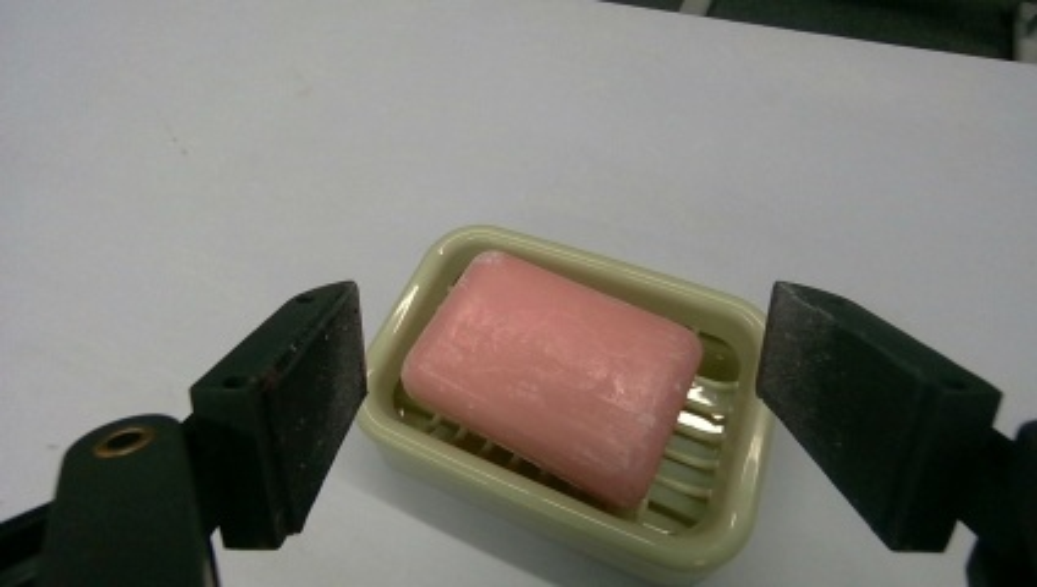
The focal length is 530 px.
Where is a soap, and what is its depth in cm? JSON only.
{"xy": [556, 368], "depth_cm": 14.9}
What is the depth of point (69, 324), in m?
0.227
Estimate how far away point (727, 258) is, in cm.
21.4
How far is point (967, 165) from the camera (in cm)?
22.7
